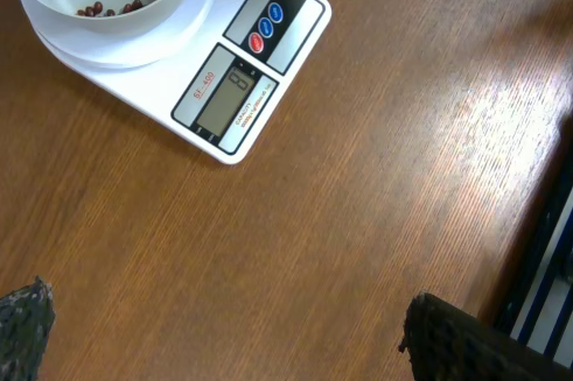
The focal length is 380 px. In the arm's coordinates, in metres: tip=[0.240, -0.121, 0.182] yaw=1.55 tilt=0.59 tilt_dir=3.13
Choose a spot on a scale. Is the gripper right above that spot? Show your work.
Scale: pixel (204, 71)
Spot straight below the gripper: (236, 256)
Offset right in the picture ≈ -0.024 m
Offset up in the picture ≈ 0.136 m
Picture right, in the arm's axes = (cos(yaw), sin(yaw)) = (cos(1.55), sin(1.55)) = (0.021, 1.000)
Picture up, in the arm's axes = (-sin(yaw), cos(yaw)) = (-1.000, 0.021)
Move = offset right × picture right + offset up × picture up = -0.024 × (0.021, 1.000) + 0.136 × (-1.000, 0.021) = (-0.137, -0.021) m
New position = tip + move = (0.240, -0.121) + (-0.137, -0.021) = (0.103, -0.142) m
Distance to move = √((-0.137)² + (-0.021)²) = 0.139 m
Lined up (within 0.02 m)? 0.139 ≥ 0.02, so no
